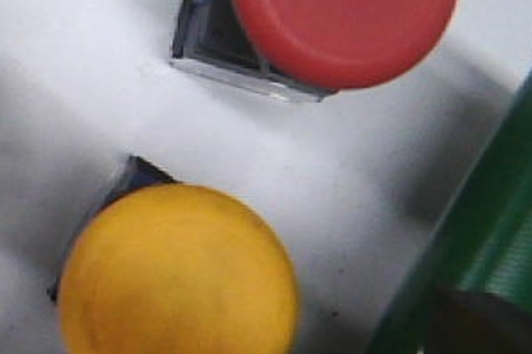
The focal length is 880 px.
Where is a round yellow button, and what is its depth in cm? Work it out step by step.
Location: (178, 283)
Edge pixels: (60, 305), (297, 305)
Size in the image = 297 − 60 = 237 px
Real size ≈ 3.8 cm
Distance from the camera = focal length × real size ÷ size in the image = 880 × 3.8 ÷ 237 = 14.1 cm
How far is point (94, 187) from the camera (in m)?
0.211
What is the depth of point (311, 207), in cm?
21.8
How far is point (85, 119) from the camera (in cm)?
21.1
